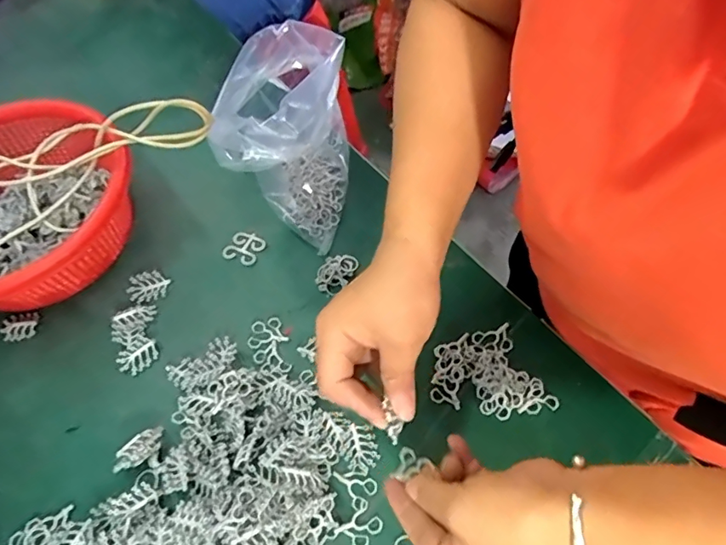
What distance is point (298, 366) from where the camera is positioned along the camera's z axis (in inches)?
17.20

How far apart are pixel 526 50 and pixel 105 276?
43.6 centimetres

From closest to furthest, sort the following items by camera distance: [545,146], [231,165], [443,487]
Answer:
[545,146] → [443,487] → [231,165]

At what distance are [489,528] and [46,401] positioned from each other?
0.40 meters

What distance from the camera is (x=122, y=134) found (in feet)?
1.43

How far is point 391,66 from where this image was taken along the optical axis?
61.08 inches

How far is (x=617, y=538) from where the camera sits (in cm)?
22.8

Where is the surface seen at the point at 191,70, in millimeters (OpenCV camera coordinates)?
(-214, -254, 636)

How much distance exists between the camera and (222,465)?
377 millimetres

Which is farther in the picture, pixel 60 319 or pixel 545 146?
pixel 60 319

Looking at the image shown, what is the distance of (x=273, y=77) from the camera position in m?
0.50

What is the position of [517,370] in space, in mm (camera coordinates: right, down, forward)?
(131, 83, 409)

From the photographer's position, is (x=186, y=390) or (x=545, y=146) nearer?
(x=545, y=146)

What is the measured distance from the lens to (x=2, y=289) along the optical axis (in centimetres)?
41.1

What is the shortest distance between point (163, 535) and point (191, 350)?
5.99 inches

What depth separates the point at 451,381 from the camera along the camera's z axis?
0.41 m

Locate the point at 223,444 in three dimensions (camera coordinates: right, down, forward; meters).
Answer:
(-0.113, 0.140, 0.405)

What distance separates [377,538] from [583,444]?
0.17m

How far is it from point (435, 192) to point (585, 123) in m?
0.11

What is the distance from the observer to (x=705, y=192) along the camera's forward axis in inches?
7.00

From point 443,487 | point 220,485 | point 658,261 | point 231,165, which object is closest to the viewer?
point 658,261

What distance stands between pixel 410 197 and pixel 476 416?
19.5 cm

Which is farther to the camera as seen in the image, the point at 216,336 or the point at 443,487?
the point at 216,336
